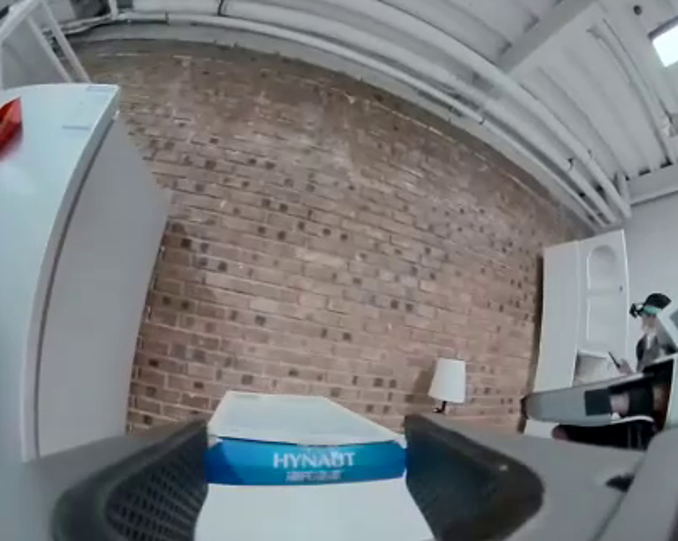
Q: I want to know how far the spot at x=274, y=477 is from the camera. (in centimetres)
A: It's 6.6 cm away.
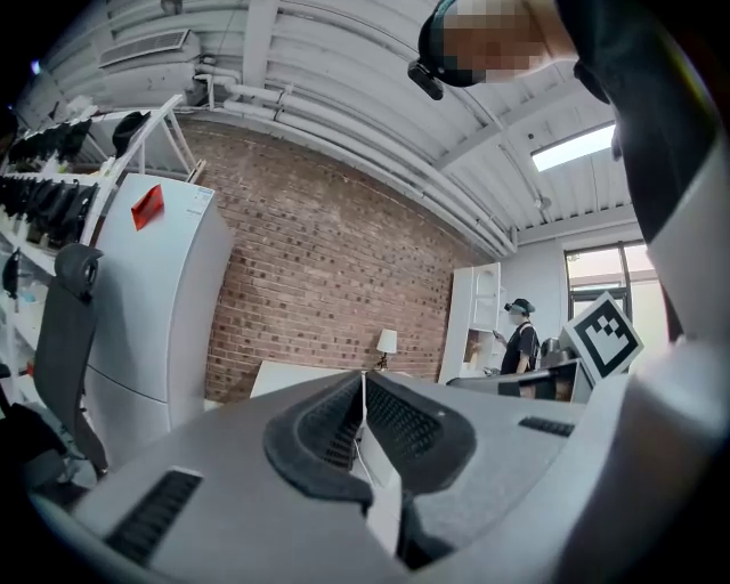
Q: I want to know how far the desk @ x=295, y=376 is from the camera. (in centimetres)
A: It's 94.4 cm away.
